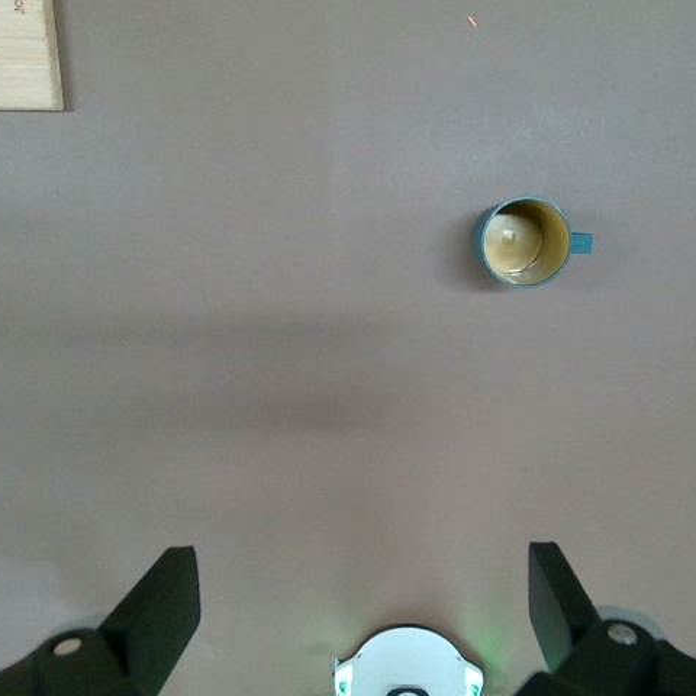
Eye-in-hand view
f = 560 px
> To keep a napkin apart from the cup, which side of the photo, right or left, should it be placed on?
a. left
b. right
a.
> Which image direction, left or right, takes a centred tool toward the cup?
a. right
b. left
a.
